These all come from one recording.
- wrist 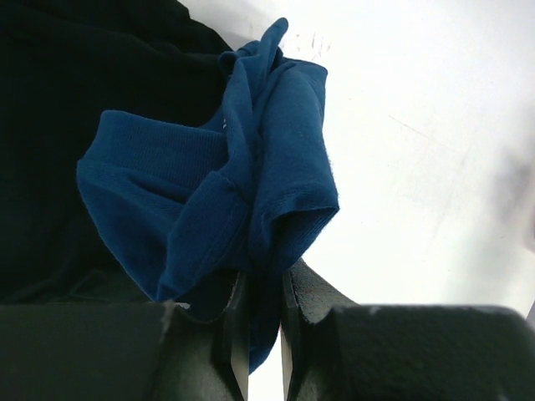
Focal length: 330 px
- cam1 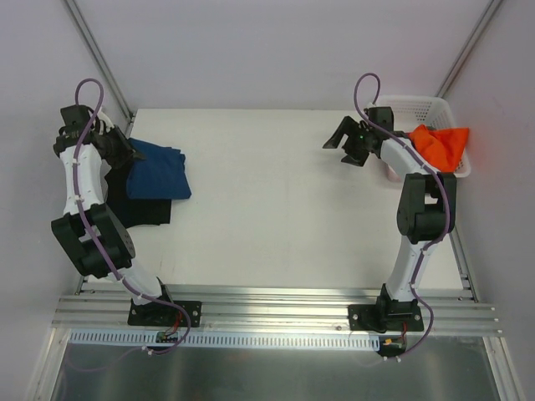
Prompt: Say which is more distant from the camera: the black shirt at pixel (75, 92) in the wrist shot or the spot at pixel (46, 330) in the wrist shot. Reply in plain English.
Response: That's the black shirt at pixel (75, 92) in the wrist shot.

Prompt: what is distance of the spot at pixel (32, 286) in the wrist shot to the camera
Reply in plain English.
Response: 24.8 cm from the camera.

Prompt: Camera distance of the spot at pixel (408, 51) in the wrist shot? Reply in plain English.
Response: About 39.4 cm from the camera.

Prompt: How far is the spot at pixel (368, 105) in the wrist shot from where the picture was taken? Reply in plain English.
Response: Roughly 38.9 cm from the viewpoint.

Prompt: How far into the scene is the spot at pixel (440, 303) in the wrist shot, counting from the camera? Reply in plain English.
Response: Looks like 58.5 cm.

